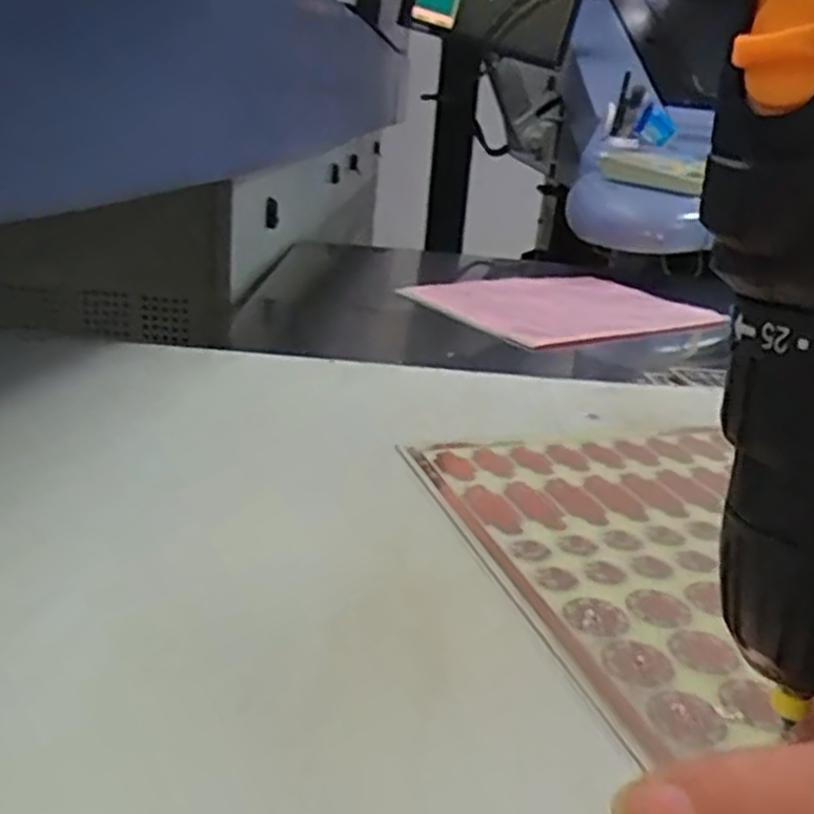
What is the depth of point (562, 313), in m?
0.89
